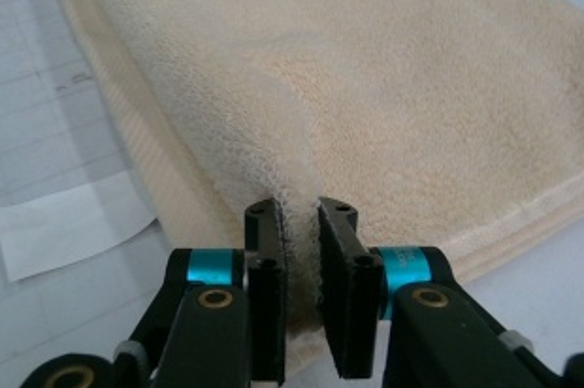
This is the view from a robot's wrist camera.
Actual length of the label, please. A rough figure will do.
around 49 mm
Estimate the real-world distance between the towel @ (466,113) and the label @ (66,234). A rough figure will do.
~149 mm
